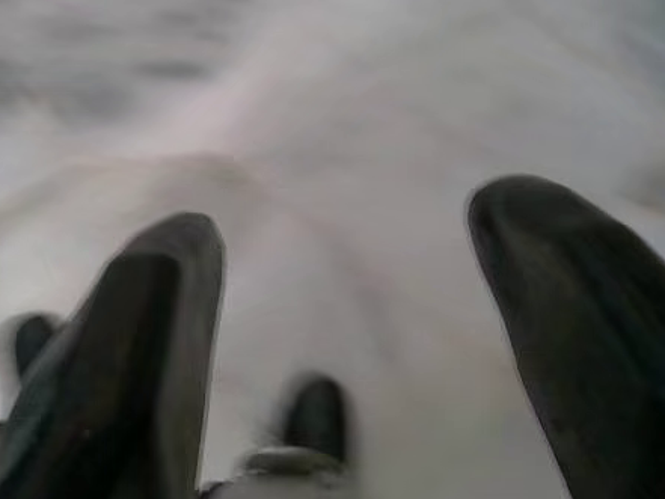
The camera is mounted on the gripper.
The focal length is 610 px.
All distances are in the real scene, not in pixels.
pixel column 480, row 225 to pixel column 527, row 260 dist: 0.017 m
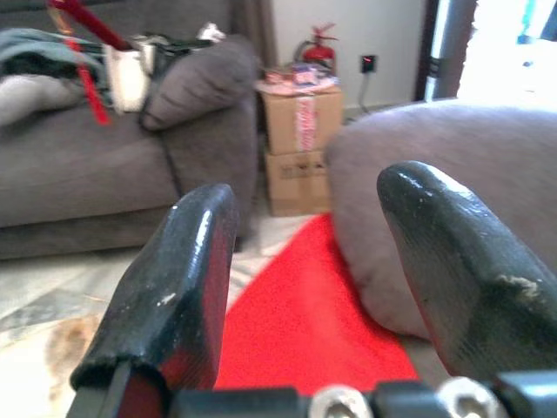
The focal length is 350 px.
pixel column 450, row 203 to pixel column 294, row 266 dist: 0.327 m
